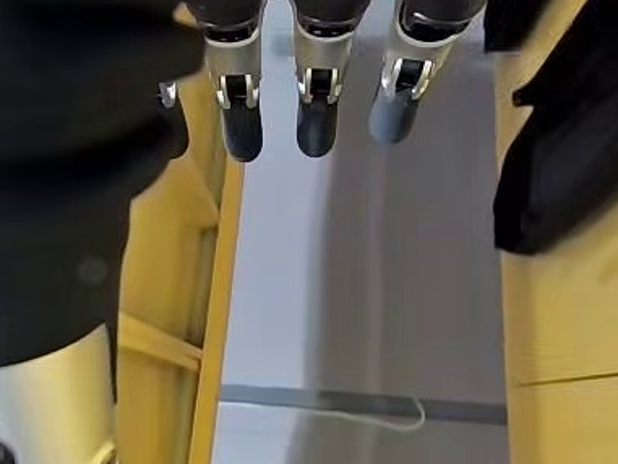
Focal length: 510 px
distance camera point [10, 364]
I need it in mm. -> It's 63 mm away.
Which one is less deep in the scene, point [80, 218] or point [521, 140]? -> Point [80, 218] is nearer the lens.
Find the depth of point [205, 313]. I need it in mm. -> Point [205, 313] sits about 491 mm away.
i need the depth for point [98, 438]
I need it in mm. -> Maybe 78 mm.
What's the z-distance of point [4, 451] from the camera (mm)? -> The depth is 70 mm.
